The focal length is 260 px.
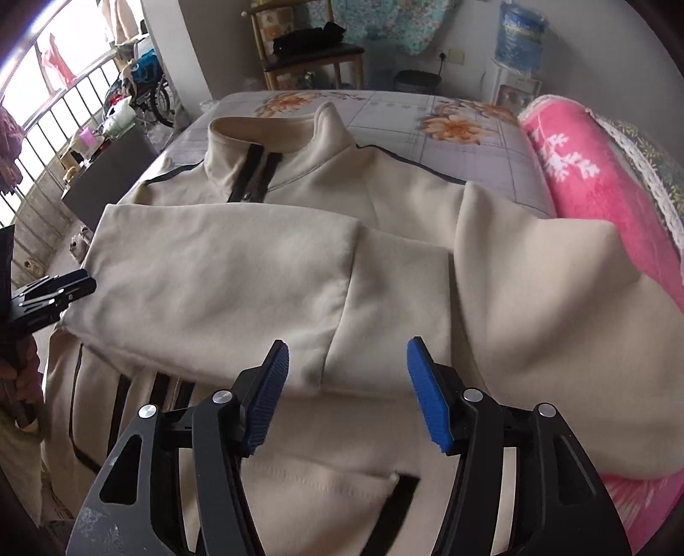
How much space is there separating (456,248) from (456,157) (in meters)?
0.143

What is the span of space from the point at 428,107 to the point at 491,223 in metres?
0.253

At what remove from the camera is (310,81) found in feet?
3.971

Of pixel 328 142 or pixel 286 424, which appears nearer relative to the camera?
pixel 286 424

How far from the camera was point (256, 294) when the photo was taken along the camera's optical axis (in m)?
0.148

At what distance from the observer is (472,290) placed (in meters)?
0.150

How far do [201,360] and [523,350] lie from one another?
19.0cm

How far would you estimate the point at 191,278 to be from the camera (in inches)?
6.04

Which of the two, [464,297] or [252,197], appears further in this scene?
[252,197]

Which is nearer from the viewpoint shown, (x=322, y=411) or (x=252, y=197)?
(x=322, y=411)

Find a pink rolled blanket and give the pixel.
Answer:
[599, 180]

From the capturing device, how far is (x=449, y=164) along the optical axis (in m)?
0.237

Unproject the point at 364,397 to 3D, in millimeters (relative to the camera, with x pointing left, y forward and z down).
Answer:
(-8, 125, 59)

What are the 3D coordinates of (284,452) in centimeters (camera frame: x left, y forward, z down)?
(3.7, 12.2, 9.5)

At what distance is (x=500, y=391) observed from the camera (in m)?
0.123

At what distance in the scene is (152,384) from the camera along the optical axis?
140 mm

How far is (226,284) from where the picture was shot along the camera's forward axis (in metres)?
0.151

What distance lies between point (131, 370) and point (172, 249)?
101mm
